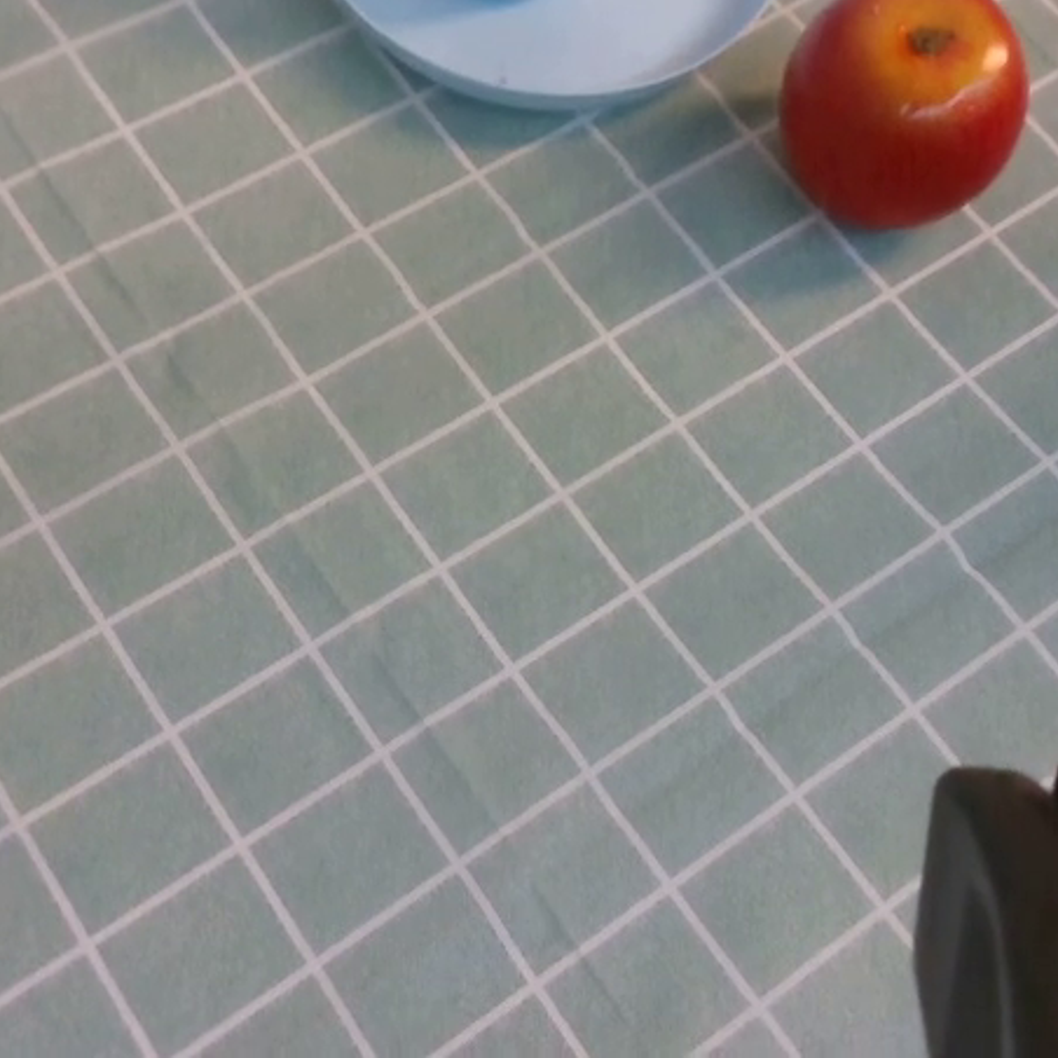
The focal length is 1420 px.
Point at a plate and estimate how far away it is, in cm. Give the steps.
Position in the image: (635, 17)
Edge pixels: (356, 23), (750, 23)
Apparent size = 750 - 356 = 394 px
Actual size: about 14.5 cm
Depth = focal length * actual size / apparent size = 1420 * 14.5 / 394 = 52.3 cm
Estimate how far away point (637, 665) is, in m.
0.441
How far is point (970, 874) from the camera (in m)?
0.103
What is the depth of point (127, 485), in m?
0.461
